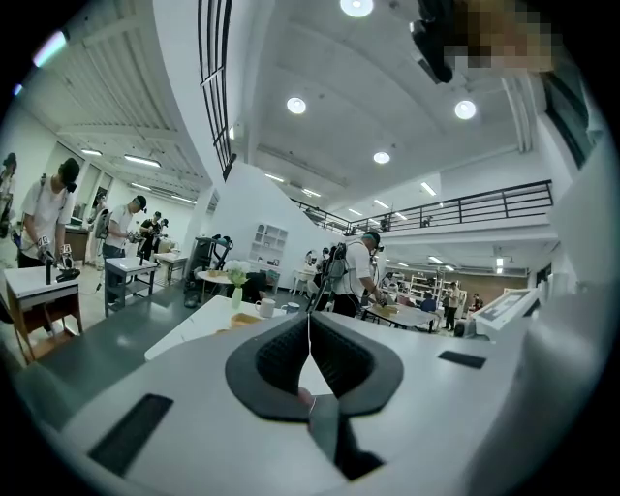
lens-to-spot at <263, 155> distance: 5.43 meters
the spot at <430, 166> observed depth: 3.78 meters
depth offset the spot at <256, 162> relative to the spot at <234, 237>: 1.54 meters
depth at the spot at <413, 135>: 3.22 meters
camera-to-spot at <310, 135> distance: 4.38 meters
